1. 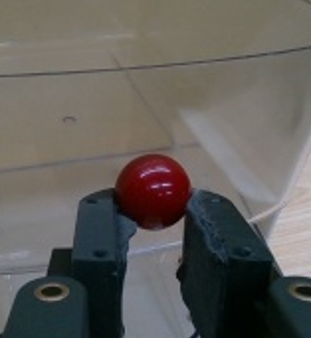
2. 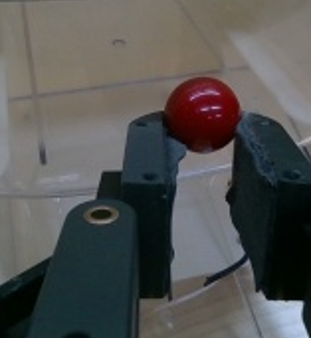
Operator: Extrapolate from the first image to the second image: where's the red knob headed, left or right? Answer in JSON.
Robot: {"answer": "right"}
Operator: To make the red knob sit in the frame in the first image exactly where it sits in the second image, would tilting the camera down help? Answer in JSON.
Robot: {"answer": "yes"}
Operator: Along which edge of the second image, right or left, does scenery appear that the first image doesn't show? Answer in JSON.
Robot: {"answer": "left"}
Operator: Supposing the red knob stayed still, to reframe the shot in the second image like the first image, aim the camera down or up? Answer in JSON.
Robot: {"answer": "up"}
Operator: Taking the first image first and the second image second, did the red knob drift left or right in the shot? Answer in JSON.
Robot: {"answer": "right"}
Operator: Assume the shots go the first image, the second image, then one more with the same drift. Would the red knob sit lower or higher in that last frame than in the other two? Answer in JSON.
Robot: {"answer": "higher"}
